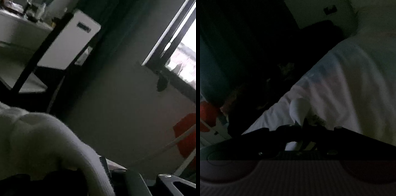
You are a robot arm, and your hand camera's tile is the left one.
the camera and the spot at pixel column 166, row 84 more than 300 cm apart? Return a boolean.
false
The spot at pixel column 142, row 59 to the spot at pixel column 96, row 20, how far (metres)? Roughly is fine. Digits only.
0.50
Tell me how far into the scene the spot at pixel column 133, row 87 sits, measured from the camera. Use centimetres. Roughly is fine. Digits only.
158
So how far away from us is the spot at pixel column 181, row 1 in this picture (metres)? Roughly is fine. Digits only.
1.45
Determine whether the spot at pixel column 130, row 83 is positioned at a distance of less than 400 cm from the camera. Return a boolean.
true
